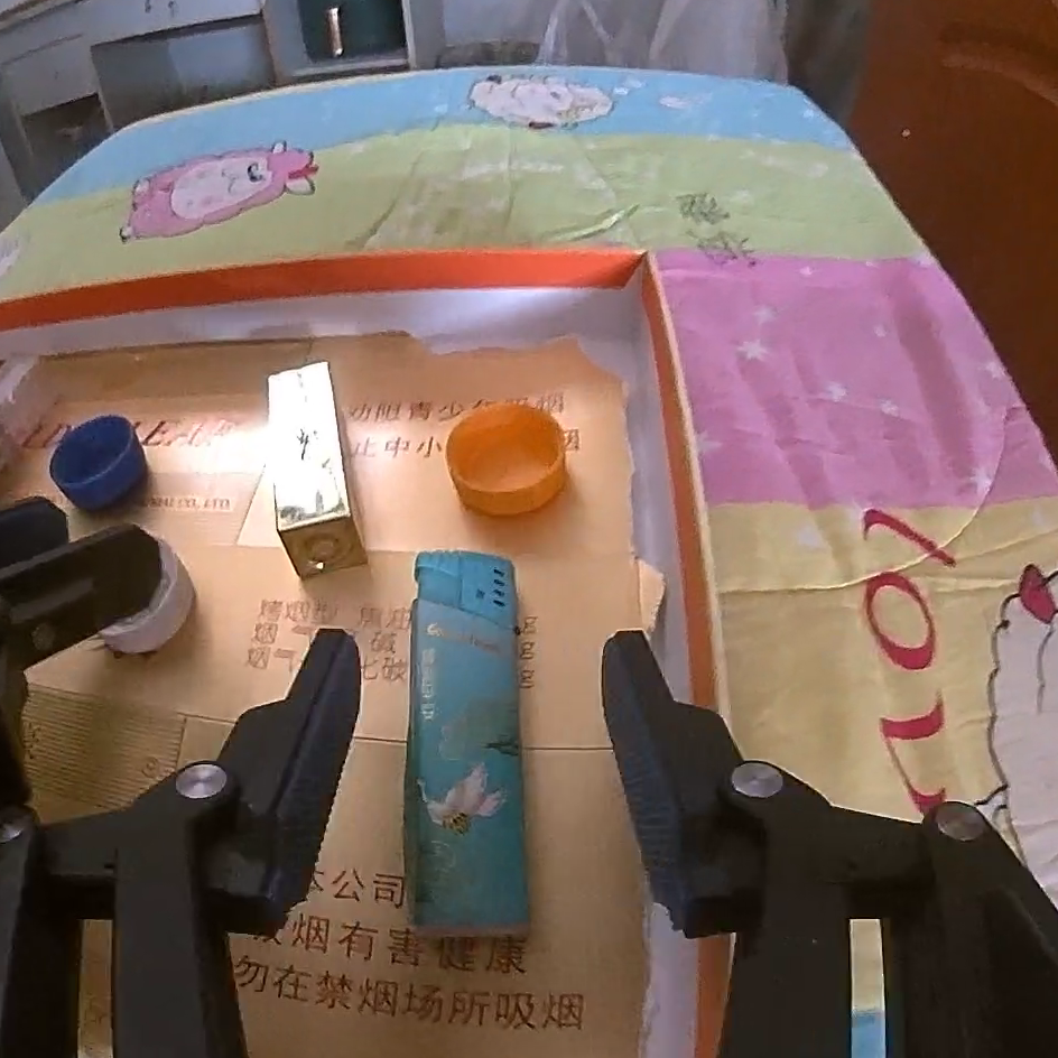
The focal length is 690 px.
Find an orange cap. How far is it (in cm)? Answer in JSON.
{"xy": [508, 462], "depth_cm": 17.6}
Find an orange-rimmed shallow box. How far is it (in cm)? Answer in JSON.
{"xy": [389, 1038], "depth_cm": 9.8}
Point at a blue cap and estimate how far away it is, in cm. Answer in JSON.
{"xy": [96, 466], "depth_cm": 19.0}
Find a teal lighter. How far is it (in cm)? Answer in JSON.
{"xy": [464, 740], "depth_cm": 12.6}
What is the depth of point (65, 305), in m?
0.221
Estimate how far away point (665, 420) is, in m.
0.165
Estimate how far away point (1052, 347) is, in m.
0.426
